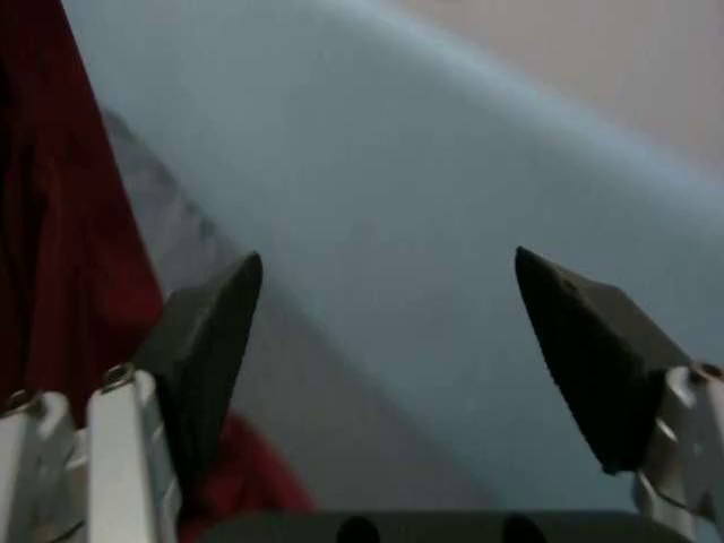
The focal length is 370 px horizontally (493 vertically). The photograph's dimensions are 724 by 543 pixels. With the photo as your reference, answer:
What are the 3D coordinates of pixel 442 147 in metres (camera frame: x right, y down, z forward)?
(0.109, -0.123, 0.474)

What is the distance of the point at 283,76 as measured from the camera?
22.91 inches

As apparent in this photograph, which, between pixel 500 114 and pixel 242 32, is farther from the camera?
pixel 242 32

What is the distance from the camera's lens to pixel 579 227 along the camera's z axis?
0.407 meters

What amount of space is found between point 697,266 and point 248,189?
610 mm

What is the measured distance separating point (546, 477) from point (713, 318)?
0.211m

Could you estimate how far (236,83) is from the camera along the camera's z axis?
62.9 cm

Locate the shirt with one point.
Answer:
(51, 226)

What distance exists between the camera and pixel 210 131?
67.7cm

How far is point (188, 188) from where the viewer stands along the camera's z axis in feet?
2.388

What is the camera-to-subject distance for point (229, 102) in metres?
0.644

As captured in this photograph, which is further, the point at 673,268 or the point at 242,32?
the point at 242,32

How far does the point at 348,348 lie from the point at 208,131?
40.4 cm

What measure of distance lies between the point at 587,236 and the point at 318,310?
1.232 feet

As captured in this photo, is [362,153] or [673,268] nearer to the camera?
[673,268]

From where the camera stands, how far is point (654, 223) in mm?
374

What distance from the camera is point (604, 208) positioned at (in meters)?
0.395

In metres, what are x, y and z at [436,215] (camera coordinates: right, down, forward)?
(0.103, -0.058, 0.487)
